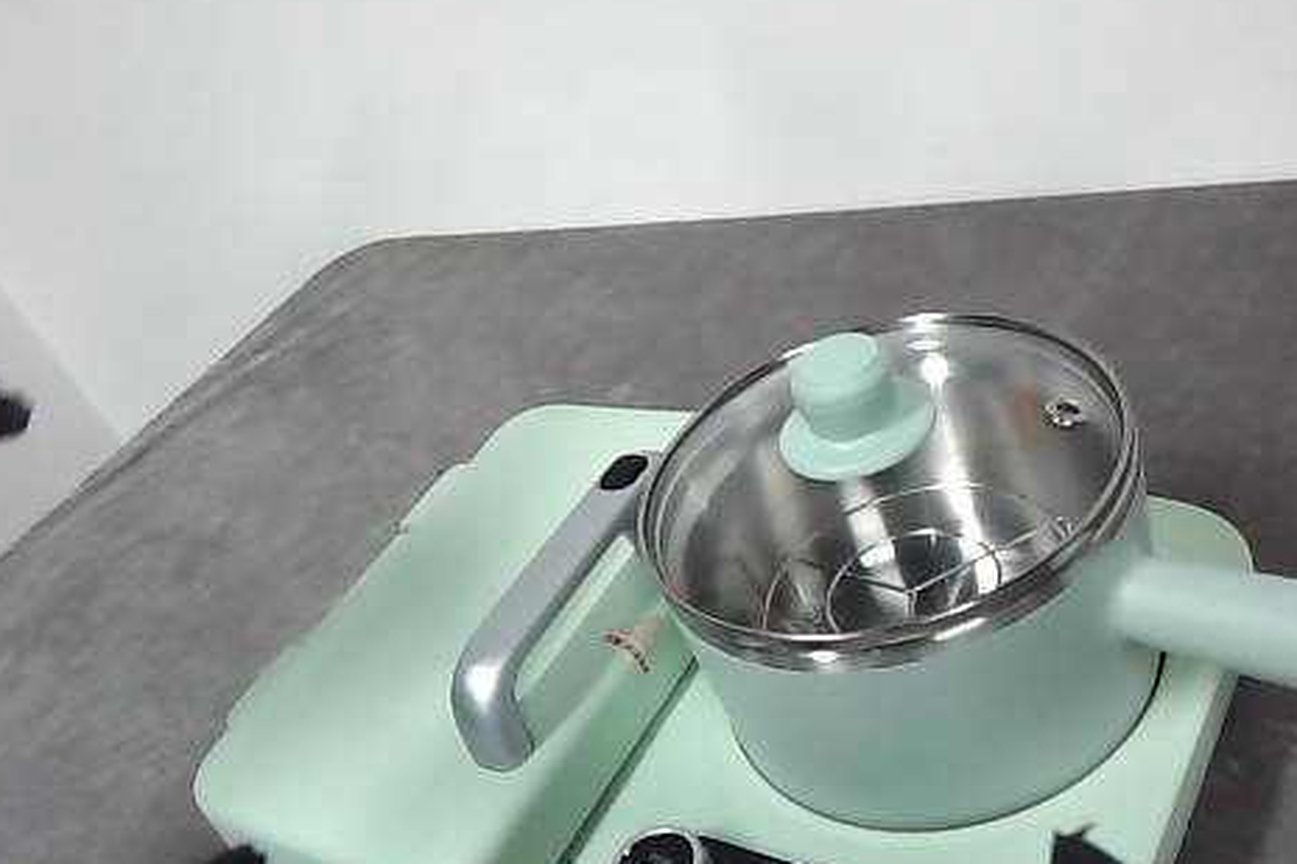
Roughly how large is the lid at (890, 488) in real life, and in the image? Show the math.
Actual span ≈ 14.9 cm
Opposite edges: (660, 577), (1122, 400)
Apparent span = √((1122 − 660)² + (577 − 400)²) = 495 px
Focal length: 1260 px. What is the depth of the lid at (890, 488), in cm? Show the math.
Distance from the camera = focal length × actual span ÷ apparent span = 1260 × 14.9 ÷ 495 = 37.9 cm
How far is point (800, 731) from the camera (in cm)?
38.9
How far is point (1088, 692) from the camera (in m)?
0.377
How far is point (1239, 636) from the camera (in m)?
0.343
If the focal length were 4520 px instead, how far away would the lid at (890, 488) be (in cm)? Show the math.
Distance from the camera = focal length × actual span ÷ apparent span = 4520 × 14.9 ÷ 495 = 136.1 cm
